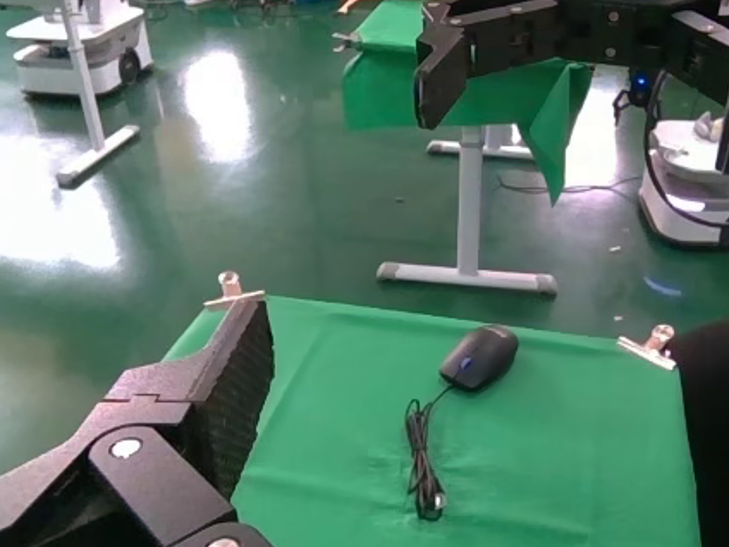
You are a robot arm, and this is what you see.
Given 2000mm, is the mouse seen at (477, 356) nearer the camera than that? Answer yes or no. Yes
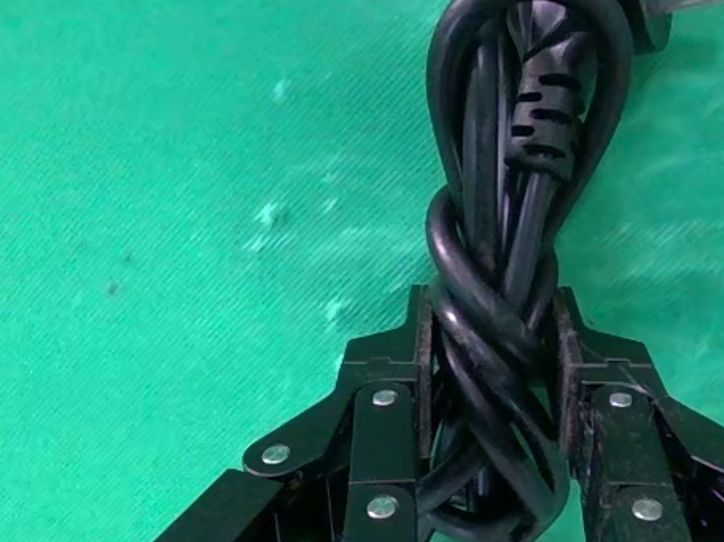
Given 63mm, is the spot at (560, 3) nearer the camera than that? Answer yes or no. No
